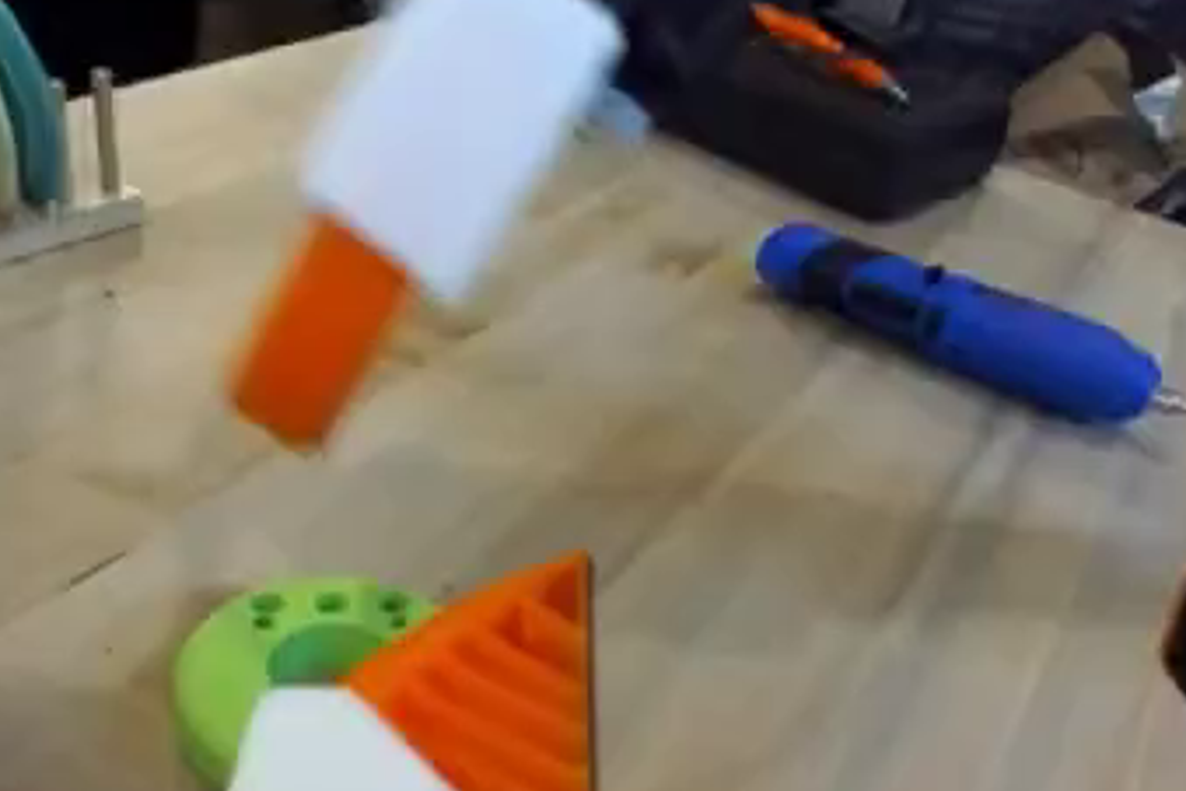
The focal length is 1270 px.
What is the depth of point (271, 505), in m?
0.460
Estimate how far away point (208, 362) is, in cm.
52.9
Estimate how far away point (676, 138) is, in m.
0.854
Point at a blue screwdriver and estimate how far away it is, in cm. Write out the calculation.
Pixel: (1002, 341)
Endpoints: (962, 377), (994, 288)
Size in the image = √((994 - 962)² + (377 - 288)²) = 95 px
Real size ≈ 4.5 cm
Depth = focal length · real size / size in the image = 1270 · 4.5 / 95 = 60.2 cm
